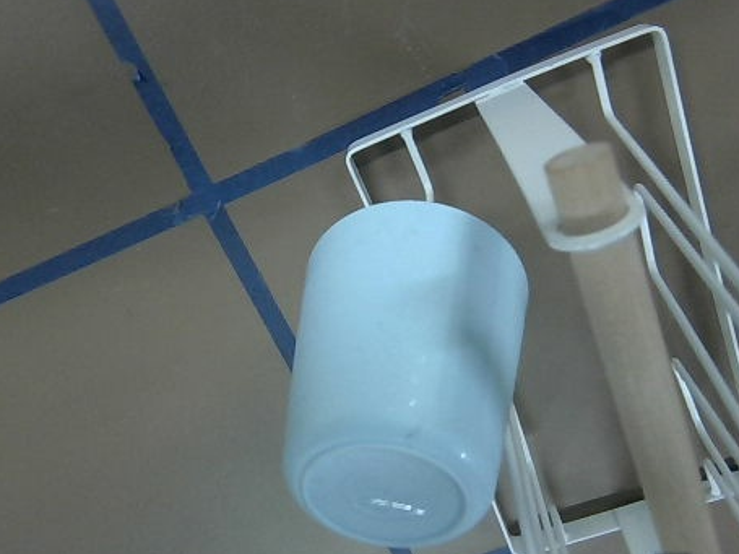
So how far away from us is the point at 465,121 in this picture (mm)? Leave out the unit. 315
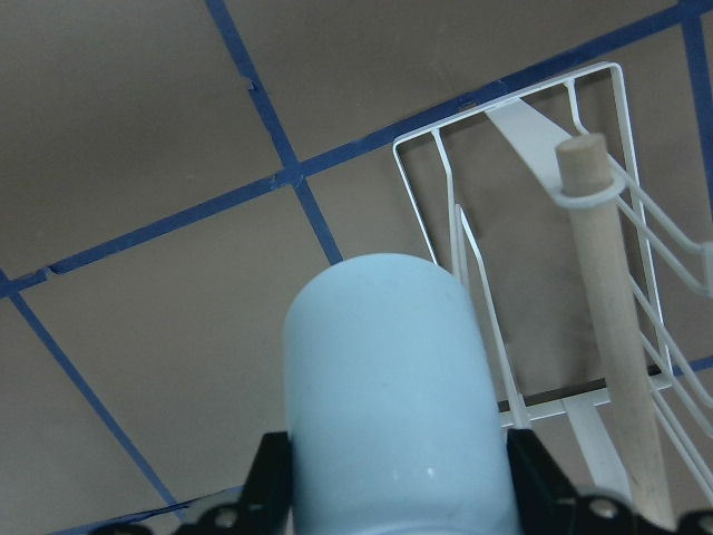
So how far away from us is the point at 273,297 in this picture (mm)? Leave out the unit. 372
